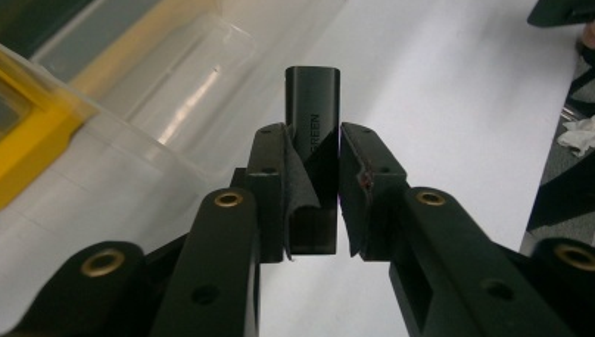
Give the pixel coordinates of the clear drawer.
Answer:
[175, 89]

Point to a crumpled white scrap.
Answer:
(583, 133)

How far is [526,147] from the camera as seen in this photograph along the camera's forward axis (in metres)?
0.26

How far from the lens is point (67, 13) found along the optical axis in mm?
206

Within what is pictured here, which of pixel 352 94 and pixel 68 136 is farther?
pixel 352 94

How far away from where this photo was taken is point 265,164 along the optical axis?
0.08 m

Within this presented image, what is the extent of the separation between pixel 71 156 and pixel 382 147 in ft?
0.66

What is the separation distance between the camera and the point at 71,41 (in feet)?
0.67

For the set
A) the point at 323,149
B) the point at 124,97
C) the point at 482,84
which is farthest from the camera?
the point at 482,84

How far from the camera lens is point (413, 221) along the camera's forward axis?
71mm

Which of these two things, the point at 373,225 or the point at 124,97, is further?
the point at 124,97

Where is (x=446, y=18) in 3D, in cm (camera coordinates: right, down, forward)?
(13.6, -13.7, 29.1)

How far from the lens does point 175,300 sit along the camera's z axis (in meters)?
0.05

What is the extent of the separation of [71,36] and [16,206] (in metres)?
0.11

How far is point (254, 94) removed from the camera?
23.8 cm

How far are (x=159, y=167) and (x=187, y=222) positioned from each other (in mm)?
42

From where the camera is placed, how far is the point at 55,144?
0.19m

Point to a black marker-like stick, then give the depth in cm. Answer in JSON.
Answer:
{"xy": [312, 105], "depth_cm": 9.9}

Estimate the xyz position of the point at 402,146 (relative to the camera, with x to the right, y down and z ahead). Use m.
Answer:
(0.080, -0.017, 0.245)

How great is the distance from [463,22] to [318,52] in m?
0.14
